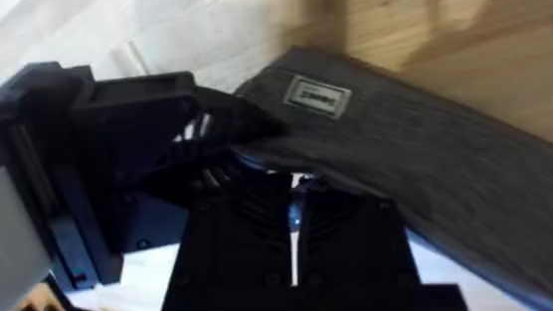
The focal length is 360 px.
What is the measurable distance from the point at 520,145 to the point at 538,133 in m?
0.025

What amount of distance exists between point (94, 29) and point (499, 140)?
14.83 inches

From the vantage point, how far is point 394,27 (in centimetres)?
22.3

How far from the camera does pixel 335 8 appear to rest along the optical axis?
0.781ft

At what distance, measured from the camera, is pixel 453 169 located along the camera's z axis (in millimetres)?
181

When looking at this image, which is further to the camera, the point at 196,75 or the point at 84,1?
the point at 84,1

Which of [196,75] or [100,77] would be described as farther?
[100,77]

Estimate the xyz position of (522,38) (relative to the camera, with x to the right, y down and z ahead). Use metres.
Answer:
(0.132, -0.063, 0.190)

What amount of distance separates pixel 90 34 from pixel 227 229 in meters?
0.340

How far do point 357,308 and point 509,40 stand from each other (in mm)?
176

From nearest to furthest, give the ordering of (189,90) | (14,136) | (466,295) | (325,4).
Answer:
1. (14,136)
2. (189,90)
3. (325,4)
4. (466,295)

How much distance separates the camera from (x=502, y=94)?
206 millimetres

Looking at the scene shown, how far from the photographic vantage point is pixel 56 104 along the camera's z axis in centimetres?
15.5

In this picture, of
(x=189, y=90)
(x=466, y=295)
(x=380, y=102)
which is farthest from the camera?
(x=466, y=295)

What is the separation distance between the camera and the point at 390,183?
0.174 meters

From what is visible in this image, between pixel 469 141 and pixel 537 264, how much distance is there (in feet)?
0.223

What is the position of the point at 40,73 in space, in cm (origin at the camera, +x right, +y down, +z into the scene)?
(-11.1, -3.9, 17.5)

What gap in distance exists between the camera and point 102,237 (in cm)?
17.1

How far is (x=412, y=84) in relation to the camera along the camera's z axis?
227 millimetres

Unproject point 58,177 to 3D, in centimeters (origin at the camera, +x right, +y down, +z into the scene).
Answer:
(-9.0, 0.9, 15.3)

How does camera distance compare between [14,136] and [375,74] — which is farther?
[375,74]

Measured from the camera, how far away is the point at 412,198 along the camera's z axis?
0.170 metres

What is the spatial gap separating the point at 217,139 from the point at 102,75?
0.278 meters
